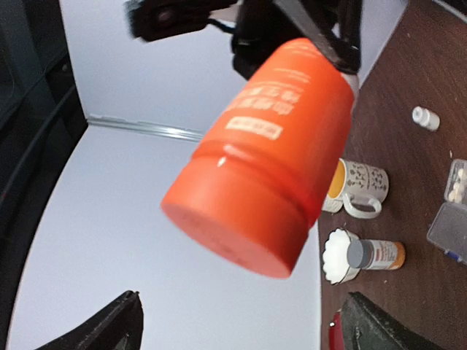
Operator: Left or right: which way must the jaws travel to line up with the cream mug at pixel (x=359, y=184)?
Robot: Right.
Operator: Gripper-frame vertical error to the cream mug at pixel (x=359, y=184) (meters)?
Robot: Down by 0.104 m.
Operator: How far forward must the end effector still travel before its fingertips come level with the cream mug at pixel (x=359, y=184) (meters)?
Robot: 0.353 m.
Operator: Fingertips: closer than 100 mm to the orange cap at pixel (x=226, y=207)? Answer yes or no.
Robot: Yes.
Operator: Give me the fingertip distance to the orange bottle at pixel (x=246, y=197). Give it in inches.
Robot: 2.2 in.
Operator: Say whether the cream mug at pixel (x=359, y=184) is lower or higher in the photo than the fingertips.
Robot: Higher.
